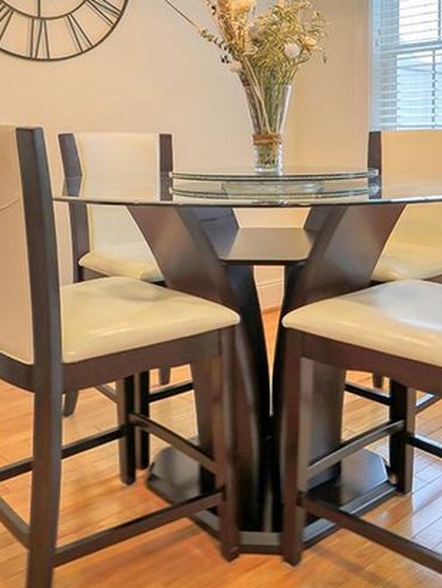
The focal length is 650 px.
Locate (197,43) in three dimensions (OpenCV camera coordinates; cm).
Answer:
(-13, -132, 329)

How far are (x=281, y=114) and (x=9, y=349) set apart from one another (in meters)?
1.04

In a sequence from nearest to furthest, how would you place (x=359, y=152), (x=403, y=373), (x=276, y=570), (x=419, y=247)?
(x=403, y=373), (x=276, y=570), (x=419, y=247), (x=359, y=152)

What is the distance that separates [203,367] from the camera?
165 centimetres

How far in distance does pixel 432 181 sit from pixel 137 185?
0.92 m

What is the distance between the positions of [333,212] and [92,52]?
1.89 metres

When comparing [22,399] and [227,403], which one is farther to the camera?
[22,399]

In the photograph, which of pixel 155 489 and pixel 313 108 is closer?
pixel 155 489

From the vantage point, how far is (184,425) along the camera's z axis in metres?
2.46

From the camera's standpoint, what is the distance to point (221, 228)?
1.95 meters

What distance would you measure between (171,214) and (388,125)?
6.86 feet

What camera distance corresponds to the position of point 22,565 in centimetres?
175

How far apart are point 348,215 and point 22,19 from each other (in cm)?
192

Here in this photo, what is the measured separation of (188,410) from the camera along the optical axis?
8.48ft

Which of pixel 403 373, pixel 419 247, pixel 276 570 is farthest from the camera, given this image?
pixel 419 247

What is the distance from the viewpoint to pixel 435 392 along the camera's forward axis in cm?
131

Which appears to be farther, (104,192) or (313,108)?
(313,108)

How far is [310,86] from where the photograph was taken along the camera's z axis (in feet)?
12.2

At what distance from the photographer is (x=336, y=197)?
4.77 ft

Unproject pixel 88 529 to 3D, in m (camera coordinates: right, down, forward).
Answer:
(-0.33, 0.59, 1.84)

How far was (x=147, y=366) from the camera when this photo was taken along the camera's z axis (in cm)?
148

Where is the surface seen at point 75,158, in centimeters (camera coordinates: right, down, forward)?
(-56, -52, 249)

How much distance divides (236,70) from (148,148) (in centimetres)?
85
